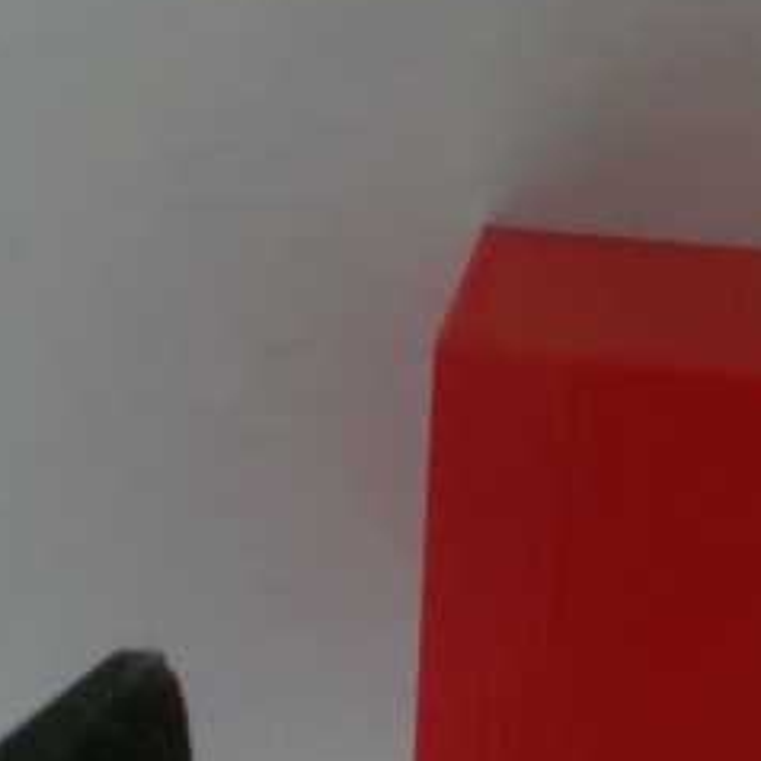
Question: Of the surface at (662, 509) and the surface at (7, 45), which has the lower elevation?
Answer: The surface at (7, 45) is lower.

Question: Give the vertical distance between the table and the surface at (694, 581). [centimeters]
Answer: Its height is 4.9 cm.

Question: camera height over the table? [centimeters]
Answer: It's 16.1 cm up.

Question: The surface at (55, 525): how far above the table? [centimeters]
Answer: Its height is 0.0 cm.

